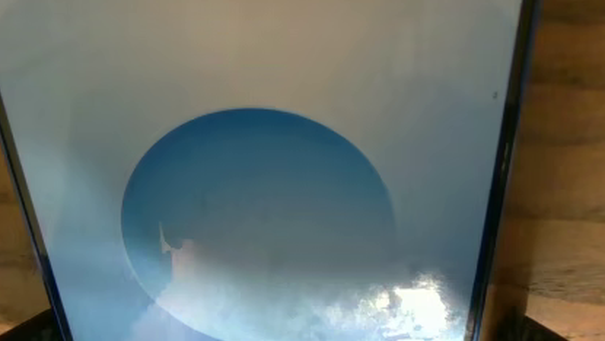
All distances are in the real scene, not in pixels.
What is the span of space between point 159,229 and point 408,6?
1.93 inches

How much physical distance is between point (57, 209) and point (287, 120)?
0.039 metres

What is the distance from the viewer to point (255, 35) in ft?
0.202

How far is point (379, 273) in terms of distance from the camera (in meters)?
0.079

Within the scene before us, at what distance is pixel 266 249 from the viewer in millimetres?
76

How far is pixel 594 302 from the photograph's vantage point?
92mm

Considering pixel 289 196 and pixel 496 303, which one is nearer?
pixel 289 196

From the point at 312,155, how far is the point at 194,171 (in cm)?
1.8

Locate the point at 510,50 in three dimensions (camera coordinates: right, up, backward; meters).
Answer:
(0.028, 0.016, -0.064)

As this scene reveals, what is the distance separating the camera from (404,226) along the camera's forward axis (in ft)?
0.246

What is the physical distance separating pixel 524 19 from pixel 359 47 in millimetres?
22

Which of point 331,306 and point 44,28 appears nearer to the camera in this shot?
point 44,28

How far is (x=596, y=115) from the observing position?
0.076 m

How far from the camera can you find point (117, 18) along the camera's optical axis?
0.060 meters

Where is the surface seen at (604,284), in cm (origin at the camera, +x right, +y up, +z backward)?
(5.7, -2.2, -9.1)

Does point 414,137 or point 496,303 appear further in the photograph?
point 496,303

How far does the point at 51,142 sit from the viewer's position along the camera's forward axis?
68 millimetres

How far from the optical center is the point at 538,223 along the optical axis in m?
0.085

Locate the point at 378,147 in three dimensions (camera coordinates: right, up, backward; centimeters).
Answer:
(1.1, 0.3, -6.9)

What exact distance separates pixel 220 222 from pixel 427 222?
0.032m
